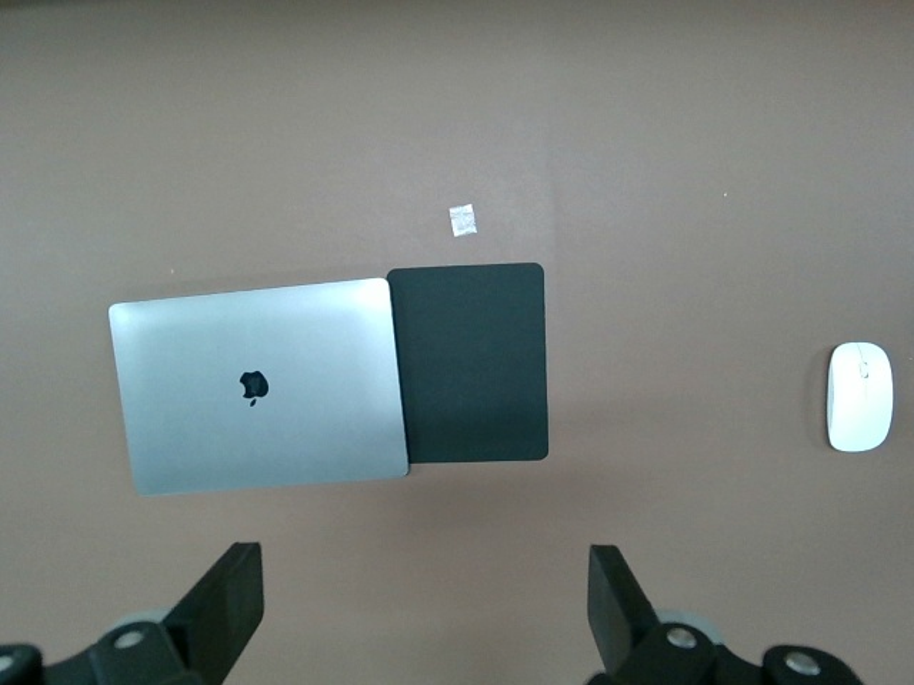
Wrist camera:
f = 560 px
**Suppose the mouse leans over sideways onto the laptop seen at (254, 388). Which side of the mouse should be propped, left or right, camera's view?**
left

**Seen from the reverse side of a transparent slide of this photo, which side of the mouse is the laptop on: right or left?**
right

